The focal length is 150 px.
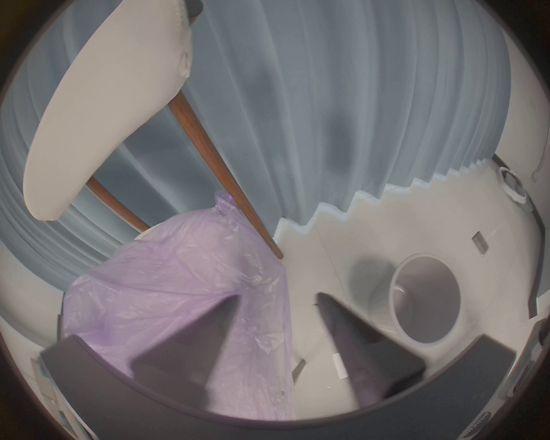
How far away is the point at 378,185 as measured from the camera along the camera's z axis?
0.577 metres

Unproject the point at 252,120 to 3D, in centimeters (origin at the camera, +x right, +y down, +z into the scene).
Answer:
(-6.2, -26.9, 35.0)

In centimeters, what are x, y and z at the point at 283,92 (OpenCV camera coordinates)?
(1.7, -26.5, 24.8)

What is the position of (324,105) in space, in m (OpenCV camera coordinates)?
(0.142, -0.328, 0.345)

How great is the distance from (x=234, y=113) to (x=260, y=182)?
0.728 ft

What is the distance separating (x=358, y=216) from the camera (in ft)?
2.113

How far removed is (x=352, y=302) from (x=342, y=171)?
47.5cm

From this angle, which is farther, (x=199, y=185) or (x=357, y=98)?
(x=199, y=185)

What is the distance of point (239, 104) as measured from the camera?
30.7 centimetres

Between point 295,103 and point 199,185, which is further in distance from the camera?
point 199,185

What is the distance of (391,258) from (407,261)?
0.885ft

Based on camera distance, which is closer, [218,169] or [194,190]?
[218,169]

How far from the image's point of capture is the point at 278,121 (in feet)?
1.008

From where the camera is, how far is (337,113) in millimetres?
342

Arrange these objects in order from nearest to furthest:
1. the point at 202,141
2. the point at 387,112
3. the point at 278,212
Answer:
the point at 202,141 < the point at 387,112 < the point at 278,212

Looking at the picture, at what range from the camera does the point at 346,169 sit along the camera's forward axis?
468mm

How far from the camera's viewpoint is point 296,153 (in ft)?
1.212

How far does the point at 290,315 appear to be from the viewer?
47.7cm

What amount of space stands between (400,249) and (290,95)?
681 millimetres

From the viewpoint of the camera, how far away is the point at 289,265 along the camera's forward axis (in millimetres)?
596

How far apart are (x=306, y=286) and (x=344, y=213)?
0.380 metres

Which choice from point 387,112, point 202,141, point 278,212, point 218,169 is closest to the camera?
point 202,141

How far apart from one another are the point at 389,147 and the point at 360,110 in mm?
245
